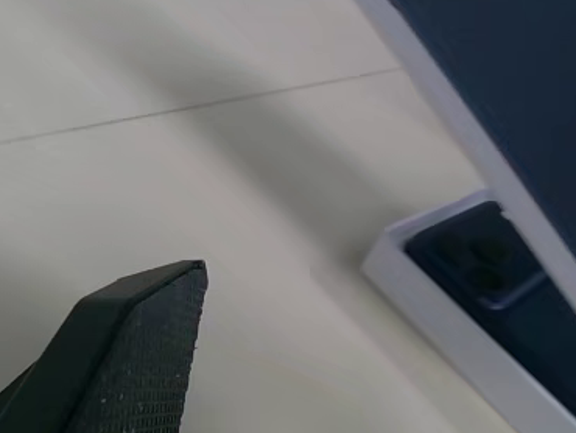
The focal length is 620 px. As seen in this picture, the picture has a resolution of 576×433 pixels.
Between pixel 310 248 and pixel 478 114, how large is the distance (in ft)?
0.340

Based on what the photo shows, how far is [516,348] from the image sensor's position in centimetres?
19.2

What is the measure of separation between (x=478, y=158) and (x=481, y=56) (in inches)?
1.11

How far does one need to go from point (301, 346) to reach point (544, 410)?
0.080 m

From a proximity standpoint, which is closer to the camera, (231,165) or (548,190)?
(548,190)

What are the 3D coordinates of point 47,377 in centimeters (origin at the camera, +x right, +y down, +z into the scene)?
(-2.5, 1.7, 6.7)

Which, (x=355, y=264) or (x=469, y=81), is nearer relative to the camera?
(x=469, y=81)

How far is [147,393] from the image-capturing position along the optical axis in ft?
0.259

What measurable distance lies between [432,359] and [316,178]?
0.320 feet

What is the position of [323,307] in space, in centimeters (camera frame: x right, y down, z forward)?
(1.2, 3.2, 21.5)

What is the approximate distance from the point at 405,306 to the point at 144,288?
0.154 metres

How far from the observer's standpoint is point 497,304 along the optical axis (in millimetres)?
203

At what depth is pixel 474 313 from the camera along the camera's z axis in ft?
0.651

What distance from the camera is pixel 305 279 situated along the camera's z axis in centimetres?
22.3

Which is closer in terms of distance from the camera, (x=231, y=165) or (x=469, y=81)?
(x=469, y=81)

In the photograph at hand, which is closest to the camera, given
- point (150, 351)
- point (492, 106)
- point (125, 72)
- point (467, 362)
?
point (150, 351)

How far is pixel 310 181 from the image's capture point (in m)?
0.268

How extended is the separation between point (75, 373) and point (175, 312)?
25mm

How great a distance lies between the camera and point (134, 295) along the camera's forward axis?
80 mm

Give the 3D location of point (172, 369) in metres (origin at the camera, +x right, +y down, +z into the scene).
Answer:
(-0.016, 0.022, 0.089)

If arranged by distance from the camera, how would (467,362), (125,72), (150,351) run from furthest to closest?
(125,72), (467,362), (150,351)

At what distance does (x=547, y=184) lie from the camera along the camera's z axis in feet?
0.479

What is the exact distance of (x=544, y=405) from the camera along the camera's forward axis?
0.185m
